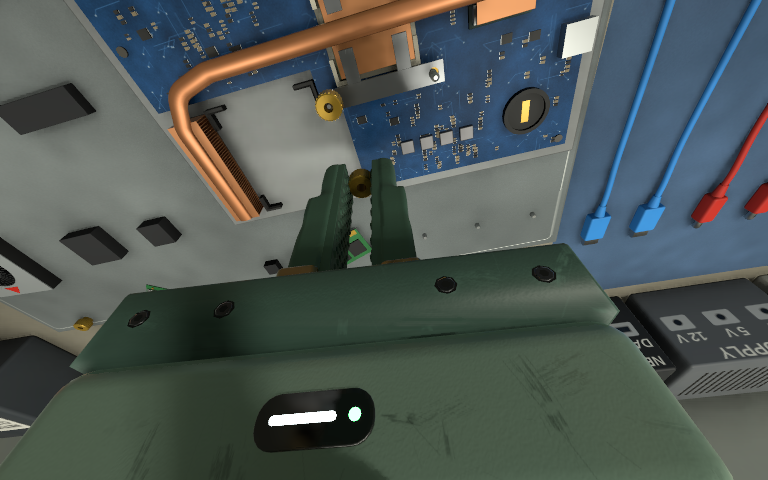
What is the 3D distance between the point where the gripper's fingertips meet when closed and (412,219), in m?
0.093

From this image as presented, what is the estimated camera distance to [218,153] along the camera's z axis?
16.7cm

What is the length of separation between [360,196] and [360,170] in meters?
0.013

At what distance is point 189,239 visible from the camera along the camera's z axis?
24.0 centimetres

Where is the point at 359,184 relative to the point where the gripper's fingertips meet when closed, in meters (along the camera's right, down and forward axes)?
(-0.001, 0.003, -0.001)

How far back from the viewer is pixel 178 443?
0.145 feet

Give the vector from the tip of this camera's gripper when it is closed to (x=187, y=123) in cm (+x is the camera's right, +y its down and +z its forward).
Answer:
(-9.5, -3.0, 0.3)

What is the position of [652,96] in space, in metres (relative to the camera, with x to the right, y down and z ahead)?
(0.175, -0.093, 0.183)

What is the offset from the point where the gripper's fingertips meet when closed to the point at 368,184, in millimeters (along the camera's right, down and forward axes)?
(4, 5, -8)

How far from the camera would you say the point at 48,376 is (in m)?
0.347

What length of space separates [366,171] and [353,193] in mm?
13

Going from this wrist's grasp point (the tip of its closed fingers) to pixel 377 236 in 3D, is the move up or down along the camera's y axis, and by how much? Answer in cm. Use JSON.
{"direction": "down", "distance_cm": 3.1}

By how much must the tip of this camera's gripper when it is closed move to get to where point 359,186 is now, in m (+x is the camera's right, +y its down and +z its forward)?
(-0.001, 0.005, -0.003)

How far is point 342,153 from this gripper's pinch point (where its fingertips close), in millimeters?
45

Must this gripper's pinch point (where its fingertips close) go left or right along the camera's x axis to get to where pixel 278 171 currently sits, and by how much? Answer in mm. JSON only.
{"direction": "left", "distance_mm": 60}

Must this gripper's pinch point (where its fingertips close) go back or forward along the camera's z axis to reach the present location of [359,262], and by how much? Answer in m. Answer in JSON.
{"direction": "forward", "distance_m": 0.117}

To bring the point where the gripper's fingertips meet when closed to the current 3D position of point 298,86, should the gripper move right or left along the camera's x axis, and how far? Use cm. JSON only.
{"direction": "left", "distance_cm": 3.5}

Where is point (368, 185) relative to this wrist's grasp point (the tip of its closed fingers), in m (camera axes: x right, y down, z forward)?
(0.004, 0.005, -0.008)

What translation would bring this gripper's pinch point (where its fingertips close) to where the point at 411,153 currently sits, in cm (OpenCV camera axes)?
(2.9, -2.2, 3.0)
